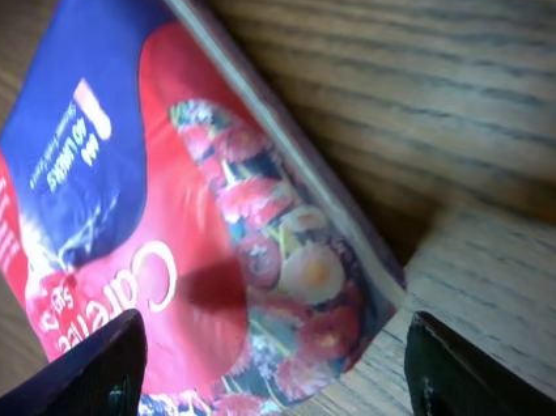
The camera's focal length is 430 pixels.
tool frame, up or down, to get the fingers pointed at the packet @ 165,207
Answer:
Up
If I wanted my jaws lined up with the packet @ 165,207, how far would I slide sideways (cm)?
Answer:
2.6 cm to the left
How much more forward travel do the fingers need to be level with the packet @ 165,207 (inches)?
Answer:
About 0.7 in
